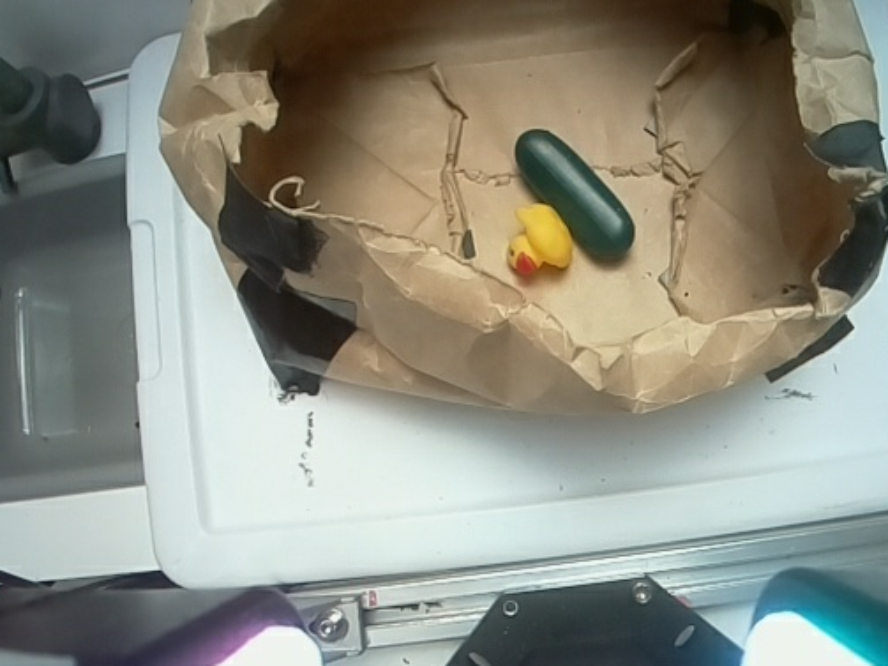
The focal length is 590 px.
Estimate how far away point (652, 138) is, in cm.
29.0
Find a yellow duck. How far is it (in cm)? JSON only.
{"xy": [546, 241], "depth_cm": 27.0}
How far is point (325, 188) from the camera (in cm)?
28.5
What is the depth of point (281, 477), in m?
0.285
